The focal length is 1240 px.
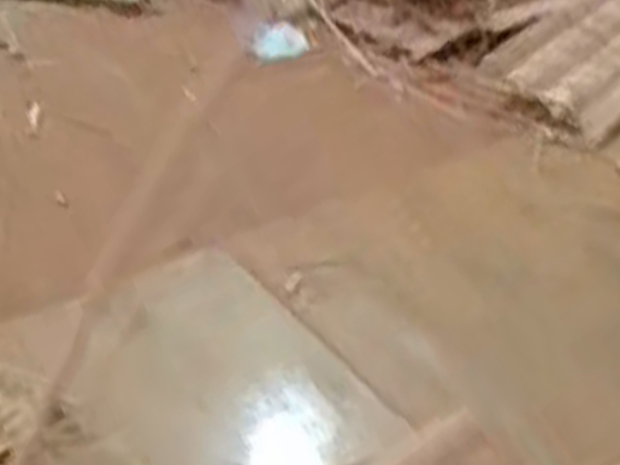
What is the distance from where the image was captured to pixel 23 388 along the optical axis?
1126 millimetres

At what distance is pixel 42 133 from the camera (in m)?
1.619

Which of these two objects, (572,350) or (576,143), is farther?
(576,143)

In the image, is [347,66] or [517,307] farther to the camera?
[347,66]

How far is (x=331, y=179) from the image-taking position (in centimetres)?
148.0

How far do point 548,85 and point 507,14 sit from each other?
0.441 ft

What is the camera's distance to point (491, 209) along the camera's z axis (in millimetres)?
1453

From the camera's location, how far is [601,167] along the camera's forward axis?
147.8cm

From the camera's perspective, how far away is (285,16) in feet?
5.583

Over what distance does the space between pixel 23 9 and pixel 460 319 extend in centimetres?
73.8

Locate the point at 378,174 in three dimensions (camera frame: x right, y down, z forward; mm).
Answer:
(81, -69, 1501)

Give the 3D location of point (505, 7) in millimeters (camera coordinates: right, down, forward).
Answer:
(254, -292, 1643)

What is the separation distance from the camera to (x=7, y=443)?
1.070 metres

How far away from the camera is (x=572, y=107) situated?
5.005 feet

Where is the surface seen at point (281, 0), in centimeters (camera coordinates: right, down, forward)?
(-3.9, -31.7, 170.6)

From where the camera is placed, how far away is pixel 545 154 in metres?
1.506

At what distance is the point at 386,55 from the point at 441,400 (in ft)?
1.663

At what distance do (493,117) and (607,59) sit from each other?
0.172 m

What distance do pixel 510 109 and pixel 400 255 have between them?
0.911ft

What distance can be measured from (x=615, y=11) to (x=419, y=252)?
483 millimetres

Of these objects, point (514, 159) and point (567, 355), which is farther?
point (514, 159)
